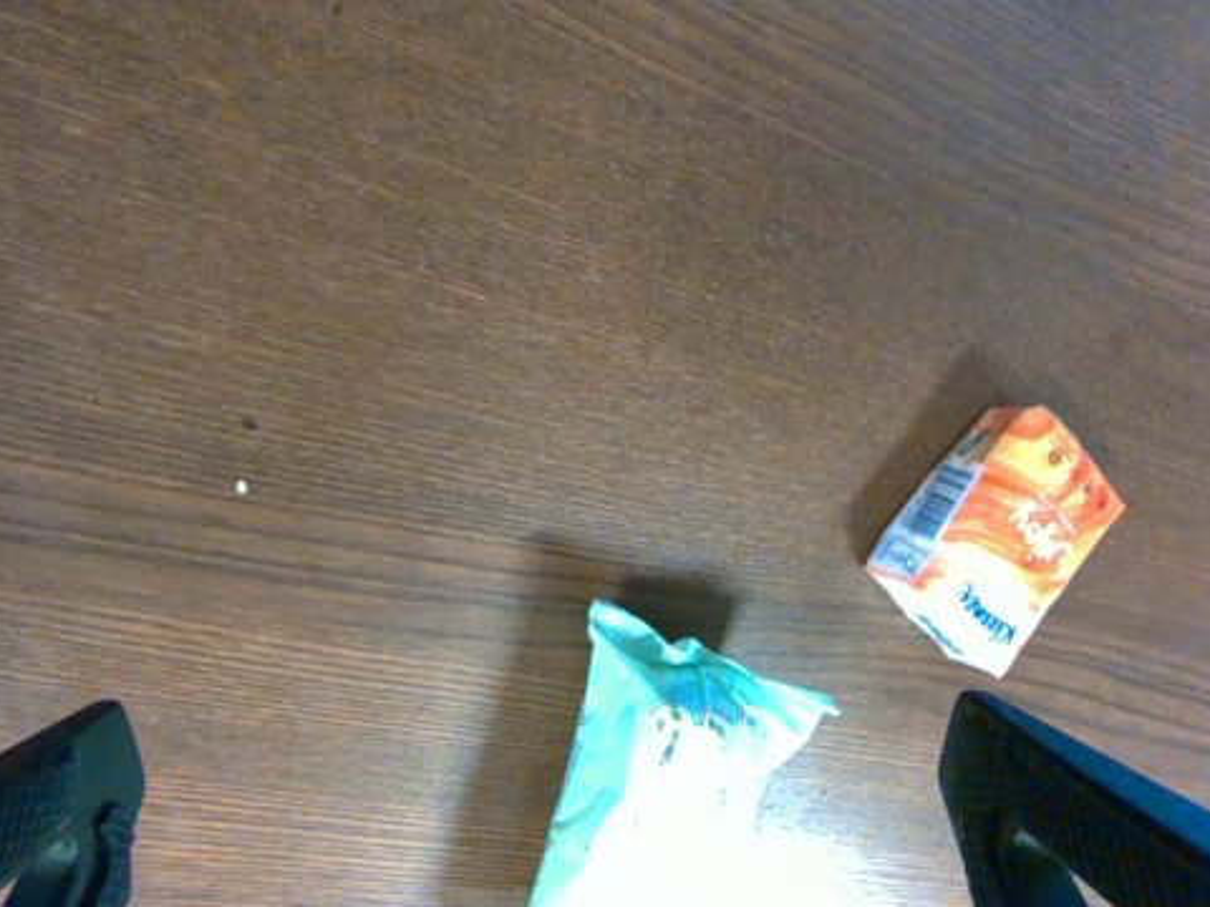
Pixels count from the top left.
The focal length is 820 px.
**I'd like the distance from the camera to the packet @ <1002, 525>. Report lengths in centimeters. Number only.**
25.7

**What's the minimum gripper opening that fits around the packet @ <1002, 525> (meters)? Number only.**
0.056

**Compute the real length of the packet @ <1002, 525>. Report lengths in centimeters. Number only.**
8.0

